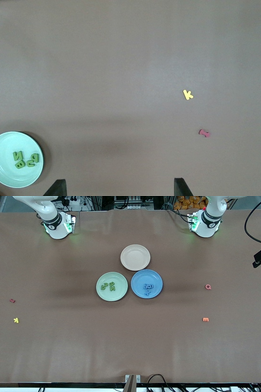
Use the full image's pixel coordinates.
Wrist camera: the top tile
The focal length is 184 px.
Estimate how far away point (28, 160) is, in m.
0.638
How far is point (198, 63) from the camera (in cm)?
57.9
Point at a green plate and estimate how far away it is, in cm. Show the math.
Location: (1, 168)
Edges: (15, 131), (15, 187)
Size in pixels = 187 − 131 = 56 px
Real size ≈ 19.7 cm
Depth = focal length × real size / size in pixels = 184 × 19.7 / 56 = 64.7 cm
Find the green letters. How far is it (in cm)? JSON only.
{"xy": [20, 165], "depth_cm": 63.3}
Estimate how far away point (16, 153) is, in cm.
63.3
